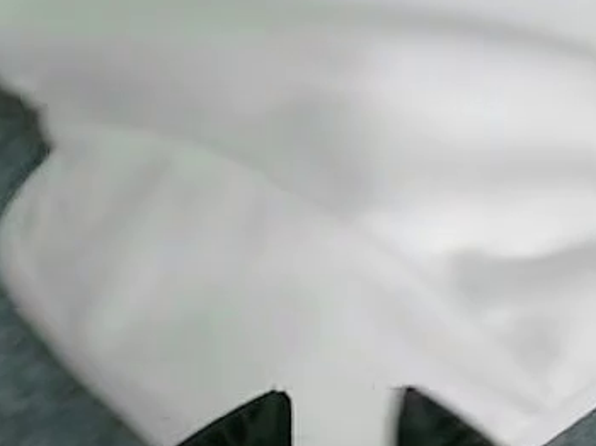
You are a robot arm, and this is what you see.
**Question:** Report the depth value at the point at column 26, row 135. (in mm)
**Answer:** Around 213 mm.

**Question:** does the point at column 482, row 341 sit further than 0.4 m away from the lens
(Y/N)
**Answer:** N

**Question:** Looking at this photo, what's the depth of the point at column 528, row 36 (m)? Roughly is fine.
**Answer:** I'd say 0.19 m.

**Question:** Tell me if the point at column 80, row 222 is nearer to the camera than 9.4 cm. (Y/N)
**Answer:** N

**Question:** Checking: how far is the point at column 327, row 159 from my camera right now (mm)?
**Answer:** It's about 194 mm away.

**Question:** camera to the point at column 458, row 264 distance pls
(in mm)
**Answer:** It's 188 mm away.

